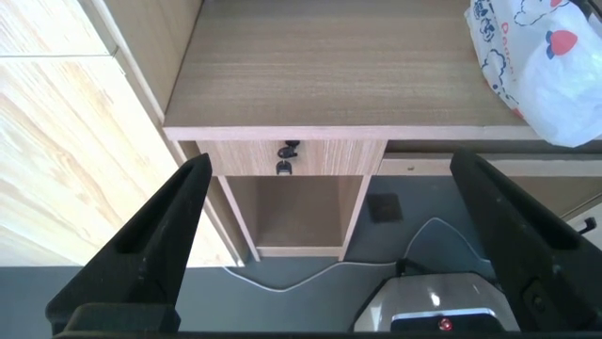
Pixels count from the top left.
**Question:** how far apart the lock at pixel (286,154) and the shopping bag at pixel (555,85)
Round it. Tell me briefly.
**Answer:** It's about 0.34 m.

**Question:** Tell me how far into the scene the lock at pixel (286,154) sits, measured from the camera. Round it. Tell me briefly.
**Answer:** Depth: 0.45 m.

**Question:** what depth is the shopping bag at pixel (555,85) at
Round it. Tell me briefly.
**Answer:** 0.35 m, roughly.

